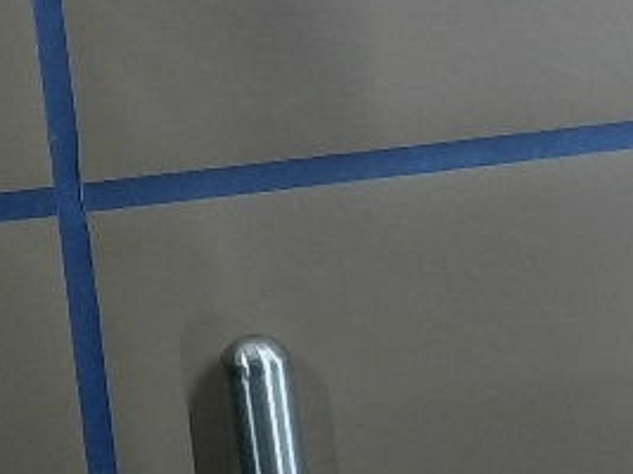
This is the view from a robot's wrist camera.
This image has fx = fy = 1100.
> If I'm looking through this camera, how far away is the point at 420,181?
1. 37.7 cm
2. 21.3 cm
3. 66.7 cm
1.
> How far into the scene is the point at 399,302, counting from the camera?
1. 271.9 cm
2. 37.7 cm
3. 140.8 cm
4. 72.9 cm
2.
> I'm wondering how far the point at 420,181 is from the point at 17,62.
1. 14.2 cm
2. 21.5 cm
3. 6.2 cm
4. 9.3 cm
1.
